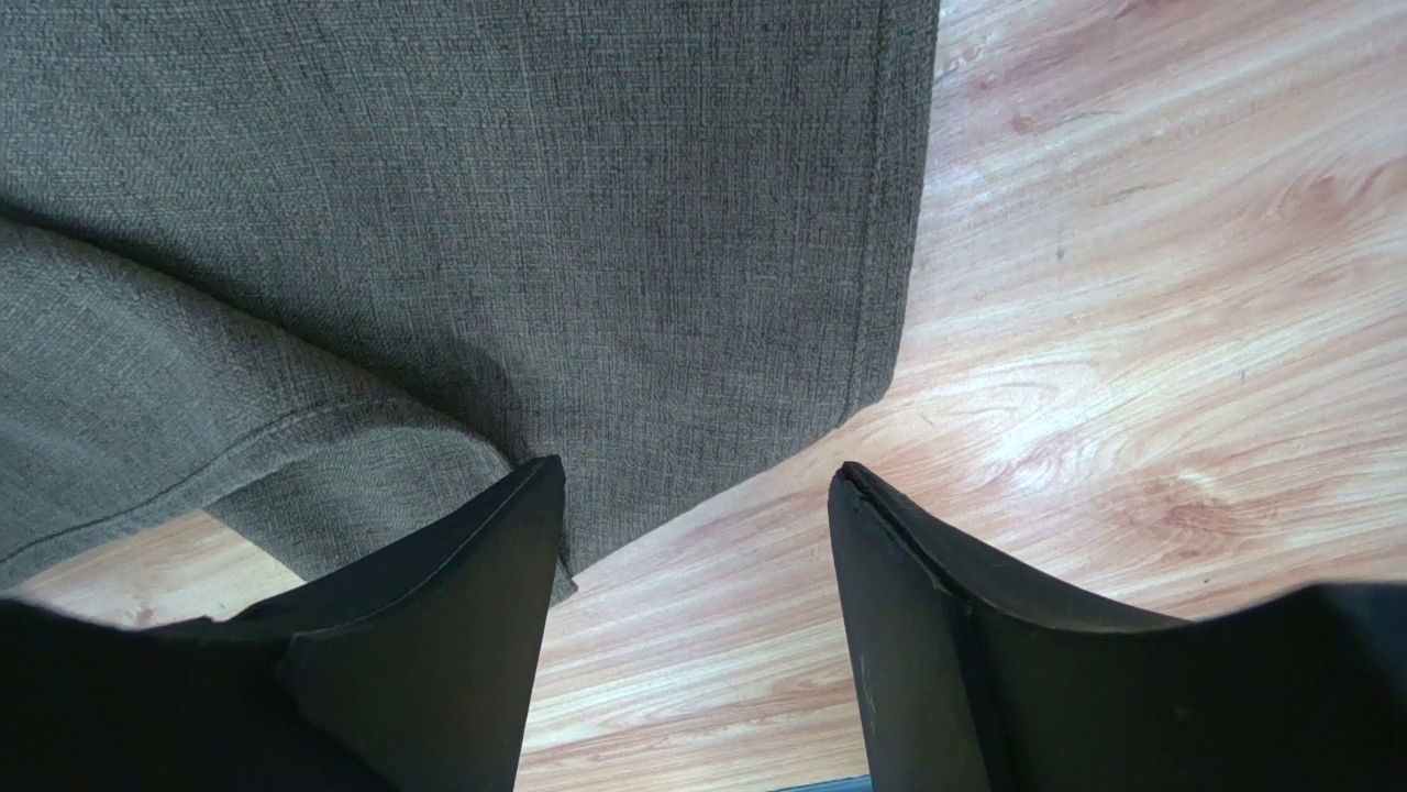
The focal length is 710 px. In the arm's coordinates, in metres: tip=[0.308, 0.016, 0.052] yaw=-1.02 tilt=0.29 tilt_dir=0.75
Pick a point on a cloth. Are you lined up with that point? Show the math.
Cloth: at (427, 240)
Going straight down, the gripper lands at: (702, 373)
Gap right in the picture ≈ -0.064 m
Gap up in the picture ≈ 0.036 m
Picture right, in the arm's axes = (cos(yaw), sin(yaw)) = (cos(-1.02), sin(-1.02)) = (0.523, -0.852)
Picture up, in the arm's axes = (-sin(yaw), cos(yaw)) = (0.852, 0.523)
Move = gap right × picture right + gap up × picture up = -0.064 × (0.523, -0.852) + 0.036 × (0.852, 0.523) = (-0.003, 0.073) m
Goal = tip + move = (0.308, 0.016) + (-0.003, 0.073) = (0.305, 0.089) m
Distance to move = √((-0.003)² + 0.073²) = 0.073 m
Lined up (within 0.02 m)? 0.073 ≥ 0.02, so no
